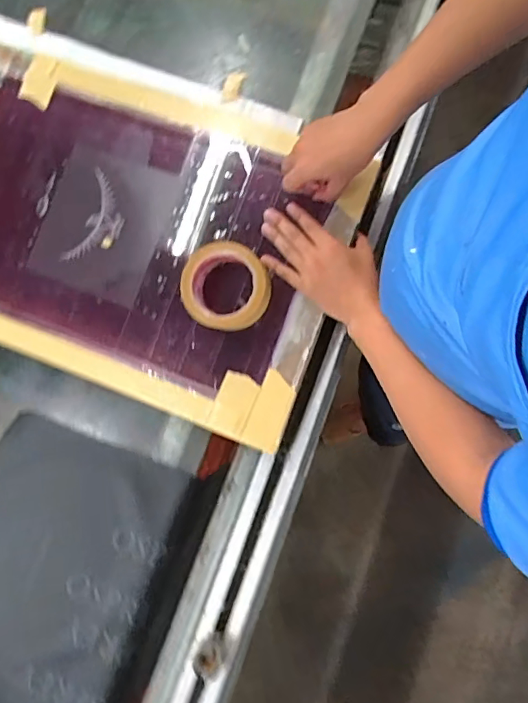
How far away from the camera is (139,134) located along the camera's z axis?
668 millimetres

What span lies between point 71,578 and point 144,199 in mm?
509

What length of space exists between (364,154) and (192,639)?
24.93 inches

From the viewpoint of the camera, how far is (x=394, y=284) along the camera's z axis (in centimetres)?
48.5

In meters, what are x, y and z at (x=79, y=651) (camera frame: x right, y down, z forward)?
(-0.234, 0.381, 0.710)

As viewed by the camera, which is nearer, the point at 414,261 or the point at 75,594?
the point at 414,261

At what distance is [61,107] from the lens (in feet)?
2.23

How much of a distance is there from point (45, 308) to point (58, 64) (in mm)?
334

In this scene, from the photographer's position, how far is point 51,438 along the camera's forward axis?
0.73 metres

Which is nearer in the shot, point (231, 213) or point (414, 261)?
point (414, 261)

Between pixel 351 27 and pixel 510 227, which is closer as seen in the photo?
pixel 510 227

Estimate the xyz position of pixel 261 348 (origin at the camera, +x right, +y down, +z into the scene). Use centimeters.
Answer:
(-0.1, -0.5, 65.0)

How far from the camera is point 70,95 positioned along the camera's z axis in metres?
0.68

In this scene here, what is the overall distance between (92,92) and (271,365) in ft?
1.46

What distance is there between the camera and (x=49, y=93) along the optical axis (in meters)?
0.67

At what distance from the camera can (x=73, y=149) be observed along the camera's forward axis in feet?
2.22

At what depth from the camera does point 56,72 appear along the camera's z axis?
66.9 centimetres

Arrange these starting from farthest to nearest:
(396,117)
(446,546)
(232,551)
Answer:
(446,546) > (232,551) > (396,117)

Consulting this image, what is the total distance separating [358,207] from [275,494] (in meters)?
0.39

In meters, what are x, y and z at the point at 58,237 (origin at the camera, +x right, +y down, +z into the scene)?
(-0.275, -0.155, 0.686)

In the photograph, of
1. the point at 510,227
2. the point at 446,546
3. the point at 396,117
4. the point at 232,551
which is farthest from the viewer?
the point at 446,546

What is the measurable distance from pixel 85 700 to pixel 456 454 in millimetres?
586

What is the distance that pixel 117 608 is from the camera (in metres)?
0.71
